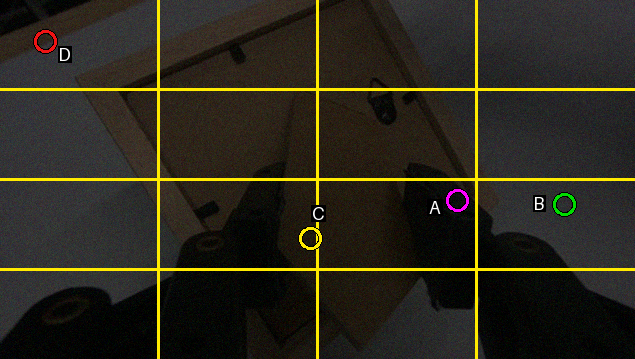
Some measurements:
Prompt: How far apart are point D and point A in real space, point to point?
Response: They're about 0.412 m apart.

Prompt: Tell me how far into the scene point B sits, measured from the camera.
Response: Point B sits about 0.167 m away.

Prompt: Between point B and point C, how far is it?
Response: roughly 0.160 m

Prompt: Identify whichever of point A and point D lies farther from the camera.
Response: That would be point D.

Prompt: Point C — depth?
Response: Its depth is about 0.072 m.

